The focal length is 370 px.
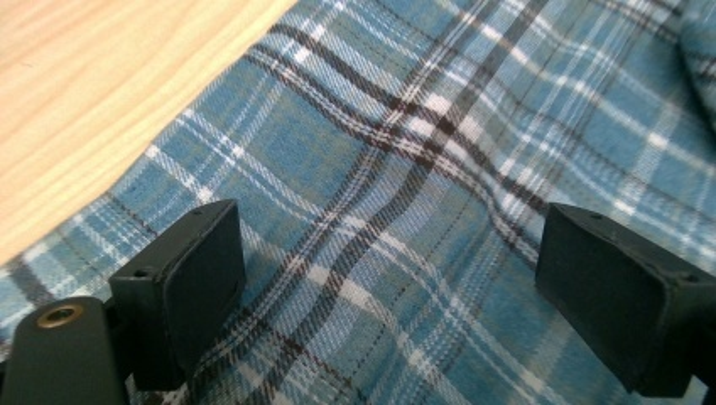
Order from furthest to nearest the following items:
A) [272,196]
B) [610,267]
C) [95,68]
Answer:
[95,68]
[272,196]
[610,267]

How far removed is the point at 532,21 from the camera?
0.361 feet

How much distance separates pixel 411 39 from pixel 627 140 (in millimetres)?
66

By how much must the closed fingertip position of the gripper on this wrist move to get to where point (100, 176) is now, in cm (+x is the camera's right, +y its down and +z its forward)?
(-9.7, -1.6, 1.1)

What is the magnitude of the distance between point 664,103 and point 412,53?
2.93 inches

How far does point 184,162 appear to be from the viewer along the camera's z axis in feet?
0.323

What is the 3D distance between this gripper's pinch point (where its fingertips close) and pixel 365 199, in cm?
2.4

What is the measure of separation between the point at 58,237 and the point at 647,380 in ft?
0.423

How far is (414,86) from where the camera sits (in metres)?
0.098

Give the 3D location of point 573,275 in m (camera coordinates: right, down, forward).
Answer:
(0.044, 0.015, 0.075)

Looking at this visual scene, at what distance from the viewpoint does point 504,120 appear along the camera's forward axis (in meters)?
0.100

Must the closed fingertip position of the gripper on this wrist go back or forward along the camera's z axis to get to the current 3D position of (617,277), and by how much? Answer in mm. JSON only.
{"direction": "back", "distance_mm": 49}

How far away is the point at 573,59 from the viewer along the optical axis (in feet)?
0.355

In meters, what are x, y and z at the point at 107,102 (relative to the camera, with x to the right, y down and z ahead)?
(-0.095, -0.038, 0.138)

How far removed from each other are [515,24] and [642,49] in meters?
0.041

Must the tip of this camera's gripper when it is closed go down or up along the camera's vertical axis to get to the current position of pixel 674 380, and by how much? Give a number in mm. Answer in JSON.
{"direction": "down", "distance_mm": 22}

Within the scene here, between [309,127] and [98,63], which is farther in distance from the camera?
[98,63]

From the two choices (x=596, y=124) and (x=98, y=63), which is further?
(x=98, y=63)

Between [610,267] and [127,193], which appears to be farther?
[127,193]

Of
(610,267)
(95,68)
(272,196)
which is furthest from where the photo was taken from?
(95,68)

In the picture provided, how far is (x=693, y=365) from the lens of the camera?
0.059 meters

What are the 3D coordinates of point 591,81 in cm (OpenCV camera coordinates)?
(6.8, -3.5, 10.5)

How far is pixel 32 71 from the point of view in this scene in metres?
0.149

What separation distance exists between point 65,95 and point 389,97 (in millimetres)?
131

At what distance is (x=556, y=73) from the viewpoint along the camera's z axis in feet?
0.349

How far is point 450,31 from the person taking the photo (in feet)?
0.345

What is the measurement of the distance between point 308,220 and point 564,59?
0.292 ft
